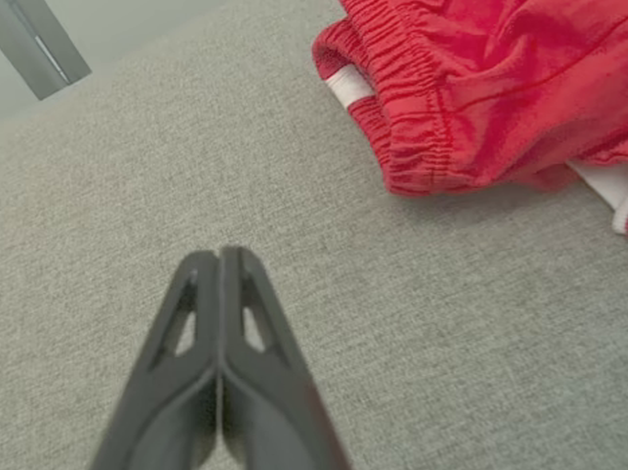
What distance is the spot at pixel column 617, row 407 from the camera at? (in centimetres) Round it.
approximately 17cm

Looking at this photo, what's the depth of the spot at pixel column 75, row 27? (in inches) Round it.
approximately 23in

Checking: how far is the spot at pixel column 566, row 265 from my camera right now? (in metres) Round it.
approximately 0.20m

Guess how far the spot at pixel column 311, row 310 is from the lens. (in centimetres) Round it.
approximately 21cm

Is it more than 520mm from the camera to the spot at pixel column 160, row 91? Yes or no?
no

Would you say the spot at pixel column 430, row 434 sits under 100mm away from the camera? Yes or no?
no

